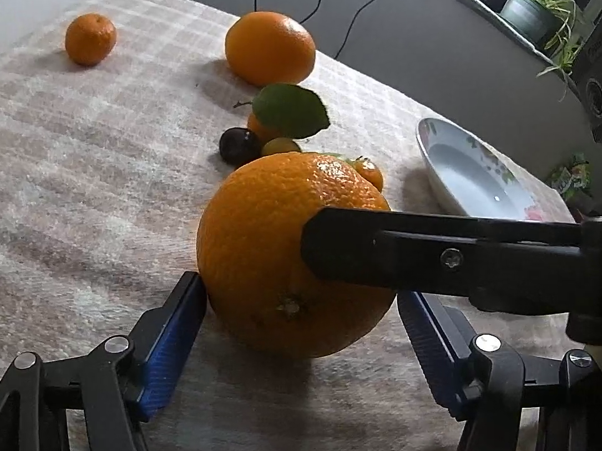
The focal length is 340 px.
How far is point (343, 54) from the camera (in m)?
0.677
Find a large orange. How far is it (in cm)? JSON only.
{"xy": [264, 294], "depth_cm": 9.4}
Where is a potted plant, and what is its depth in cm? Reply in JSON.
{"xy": [541, 9], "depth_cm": 59.9}
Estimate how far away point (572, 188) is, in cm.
80.9
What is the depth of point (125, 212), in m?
0.141
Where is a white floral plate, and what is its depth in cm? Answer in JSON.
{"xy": [470, 182], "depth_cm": 32.8}
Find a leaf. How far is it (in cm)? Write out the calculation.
Location: (288, 109)
Edges: (258, 94), (327, 127)
Size in pixels = √((327 − 258)² + (127 − 94)²) = 76 px
Physical size ≈ 4.8 cm
Distance from the camera = focal length × physical size ÷ size in pixels = 340 × 4.8 ÷ 76 = 21.5 cm
